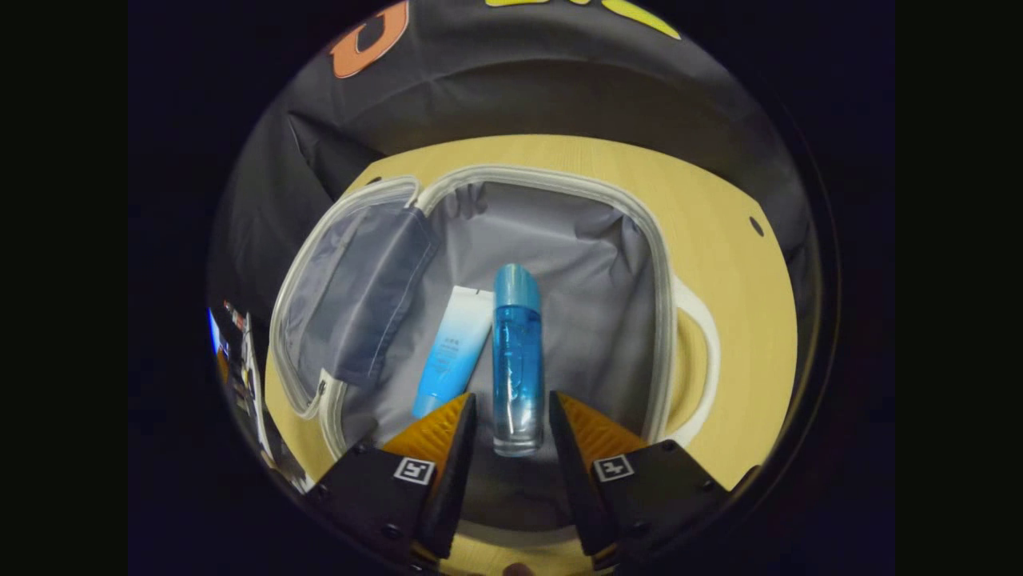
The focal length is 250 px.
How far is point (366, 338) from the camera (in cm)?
17.1
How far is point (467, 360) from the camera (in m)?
0.177
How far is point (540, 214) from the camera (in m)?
0.229
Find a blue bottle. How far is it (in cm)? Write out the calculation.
Position in the image: (516, 293)
Endpoints: (493, 360), (542, 360)
Size in pixels = 542 − 493 = 49 px
Physical size ≈ 2.9 cm
Distance = focal length × physical size / size in pixels = 250 × 2.9 / 49 = 14.8 cm
